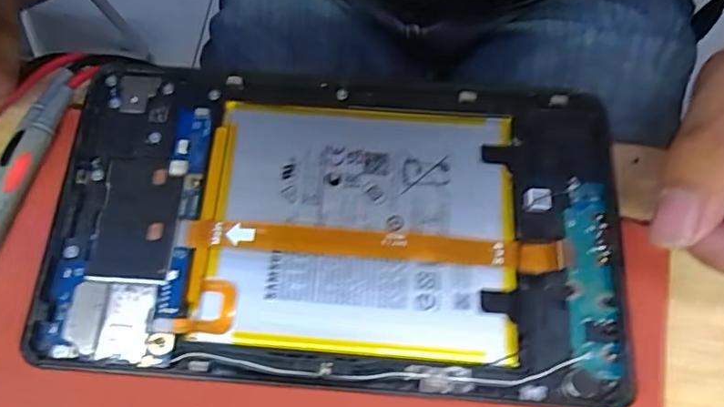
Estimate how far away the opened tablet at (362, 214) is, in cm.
20.2
